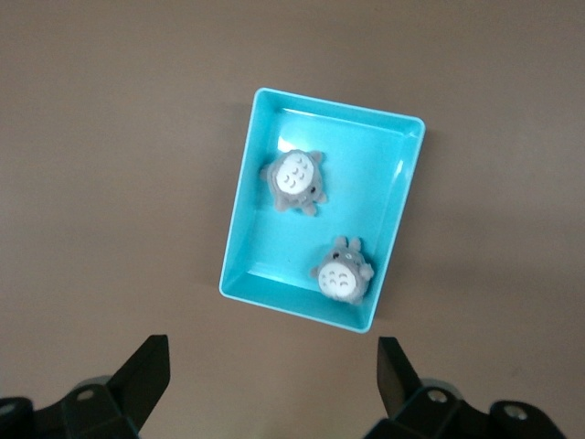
Input: With the camera at the origin and axes x right, y down, z forward, what are the coordinates of the grey plush toy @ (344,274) in cm?
Output: (7.4, 7.8, 54.1)
